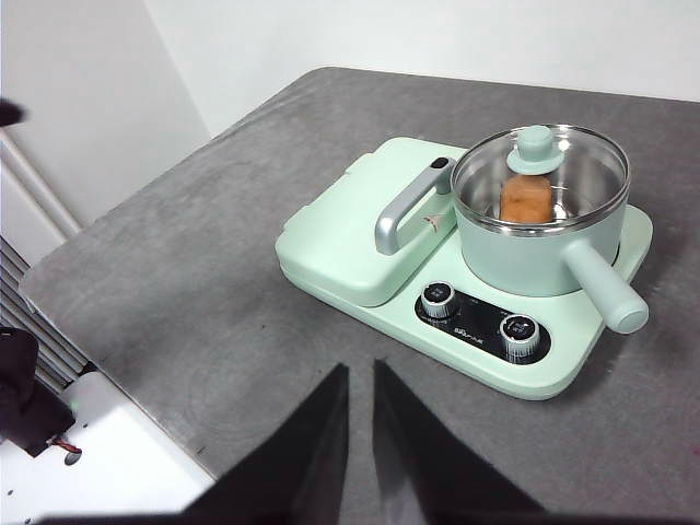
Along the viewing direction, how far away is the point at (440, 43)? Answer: It's about 92.2 centimeters away.
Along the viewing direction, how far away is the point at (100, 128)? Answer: It's about 145.4 centimeters away.
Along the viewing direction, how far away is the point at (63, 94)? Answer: It's about 135.4 centimeters away.
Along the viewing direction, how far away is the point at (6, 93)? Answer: It's about 125.4 centimeters away.
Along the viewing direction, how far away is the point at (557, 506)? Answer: It's about 39.0 centimeters away.
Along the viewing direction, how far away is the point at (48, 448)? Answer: It's about 55.1 centimeters away.
